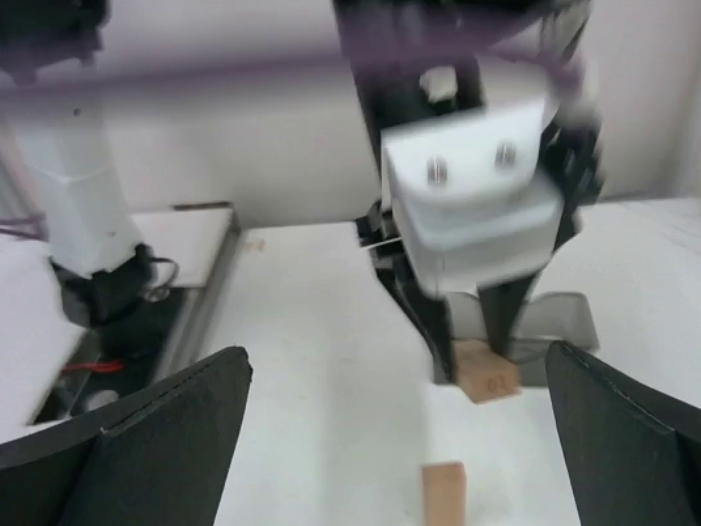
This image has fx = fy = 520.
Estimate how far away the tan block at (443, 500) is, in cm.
36.8
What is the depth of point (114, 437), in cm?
8.4
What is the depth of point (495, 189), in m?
0.137
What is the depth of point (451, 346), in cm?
25.8
